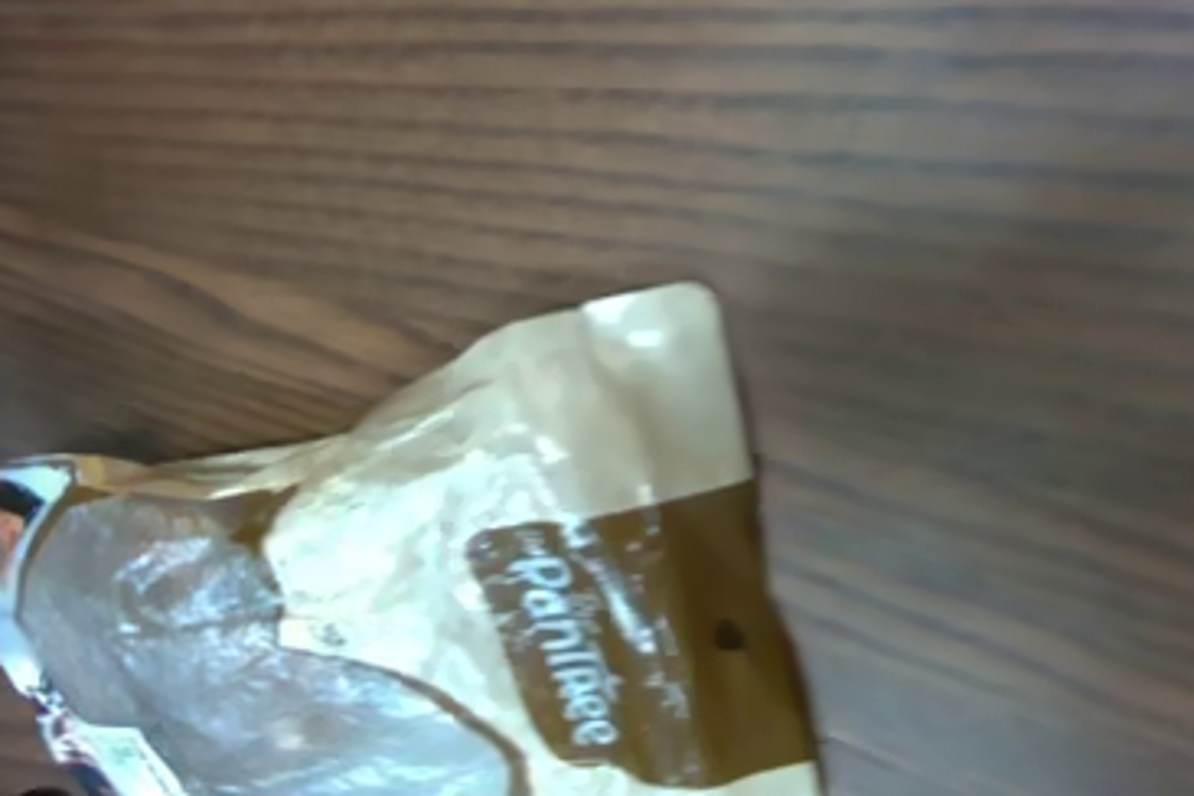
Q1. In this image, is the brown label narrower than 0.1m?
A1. Yes

